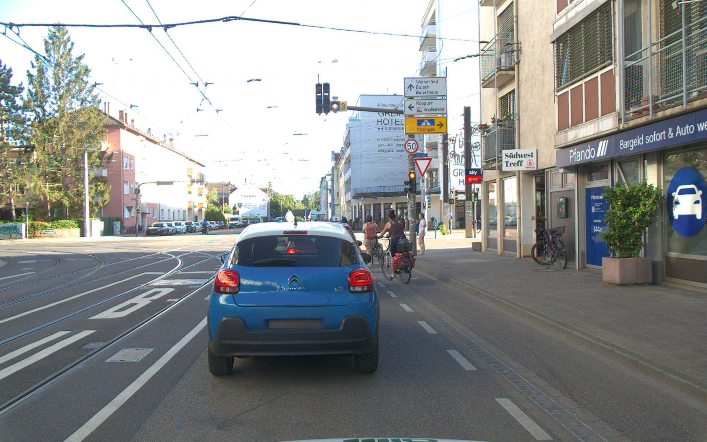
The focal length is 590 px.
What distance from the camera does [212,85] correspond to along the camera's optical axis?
18.1 m

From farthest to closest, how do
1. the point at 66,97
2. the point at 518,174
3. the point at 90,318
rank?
the point at 66,97, the point at 518,174, the point at 90,318

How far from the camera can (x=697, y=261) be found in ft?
34.2

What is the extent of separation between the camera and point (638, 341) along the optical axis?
22.4ft

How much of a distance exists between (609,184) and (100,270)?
14607mm

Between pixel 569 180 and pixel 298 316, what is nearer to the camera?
pixel 298 316

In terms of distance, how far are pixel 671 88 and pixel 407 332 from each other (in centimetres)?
690

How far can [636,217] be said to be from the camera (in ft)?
37.2

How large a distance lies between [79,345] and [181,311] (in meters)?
2.83

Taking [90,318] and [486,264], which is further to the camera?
[486,264]

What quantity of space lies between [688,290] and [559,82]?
6.18 m

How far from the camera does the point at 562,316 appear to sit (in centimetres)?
848

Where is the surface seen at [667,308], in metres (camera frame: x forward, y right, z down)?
(8.63, 4.47, 1.26)

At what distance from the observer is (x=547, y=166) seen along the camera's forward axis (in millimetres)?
16858

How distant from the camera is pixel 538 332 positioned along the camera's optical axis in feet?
26.2

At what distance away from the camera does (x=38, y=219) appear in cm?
6776

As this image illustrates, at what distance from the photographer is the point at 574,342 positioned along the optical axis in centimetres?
737

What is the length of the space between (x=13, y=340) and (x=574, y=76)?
1224 centimetres

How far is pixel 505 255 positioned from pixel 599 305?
11.3 meters

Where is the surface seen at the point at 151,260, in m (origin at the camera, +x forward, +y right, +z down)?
(22.37, -7.82, 1.55)

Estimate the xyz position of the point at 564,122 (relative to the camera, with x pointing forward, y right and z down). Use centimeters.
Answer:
(1440, 497, -220)

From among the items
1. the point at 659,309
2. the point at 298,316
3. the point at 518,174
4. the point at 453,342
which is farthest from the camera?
the point at 518,174

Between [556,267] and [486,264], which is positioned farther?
[486,264]
